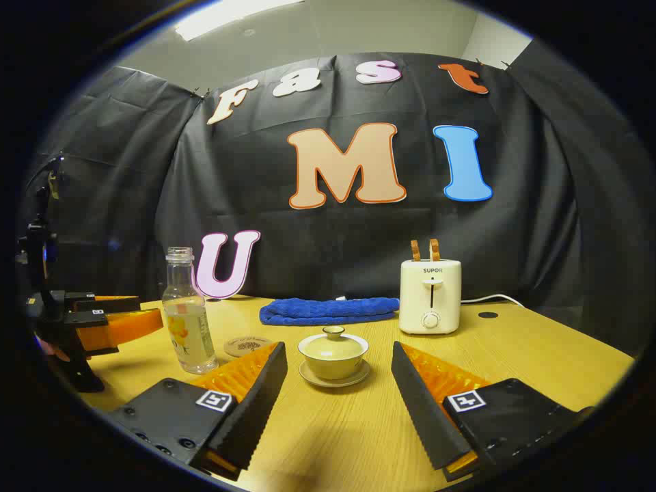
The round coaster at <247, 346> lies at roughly 13.7 inches from the camera.
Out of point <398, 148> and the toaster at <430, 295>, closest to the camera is the toaster at <430, 295>.
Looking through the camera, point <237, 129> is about 34.8 inches away.
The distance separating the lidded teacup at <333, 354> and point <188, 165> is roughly 48.7 inches.
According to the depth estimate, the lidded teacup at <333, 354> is 9.1 inches from the camera.
